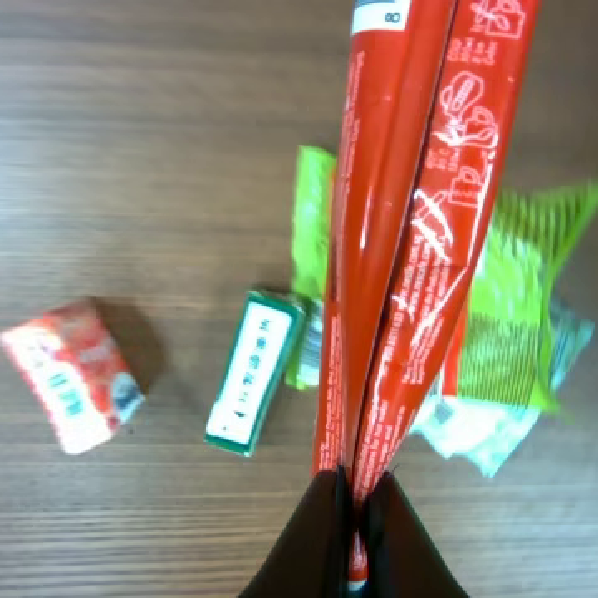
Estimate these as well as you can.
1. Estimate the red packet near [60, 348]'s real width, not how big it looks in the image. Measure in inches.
1.9 in
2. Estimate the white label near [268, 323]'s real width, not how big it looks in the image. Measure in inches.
1.0 in
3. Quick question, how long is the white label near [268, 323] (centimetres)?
8.2 cm
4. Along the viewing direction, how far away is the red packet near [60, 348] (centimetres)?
27.0 cm
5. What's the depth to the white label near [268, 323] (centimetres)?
30.3 cm
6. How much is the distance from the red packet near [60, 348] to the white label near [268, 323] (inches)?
4.2 in
